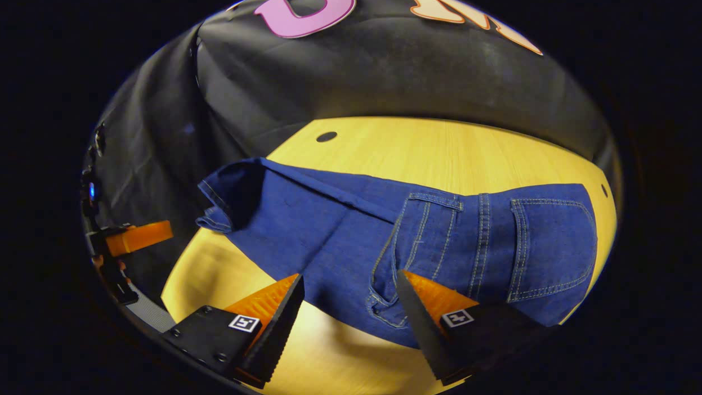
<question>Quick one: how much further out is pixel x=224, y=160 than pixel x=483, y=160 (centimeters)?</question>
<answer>27.7 cm</answer>
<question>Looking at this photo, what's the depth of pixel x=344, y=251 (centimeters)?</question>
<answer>18.9 cm</answer>
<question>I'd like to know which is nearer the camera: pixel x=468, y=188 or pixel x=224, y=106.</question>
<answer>pixel x=468, y=188</answer>
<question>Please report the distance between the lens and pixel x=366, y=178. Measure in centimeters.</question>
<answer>25.9 cm</answer>
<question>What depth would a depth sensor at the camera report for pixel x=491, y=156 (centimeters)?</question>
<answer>24.4 cm</answer>
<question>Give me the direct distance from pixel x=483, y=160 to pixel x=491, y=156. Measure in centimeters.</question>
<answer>2.7 cm</answer>
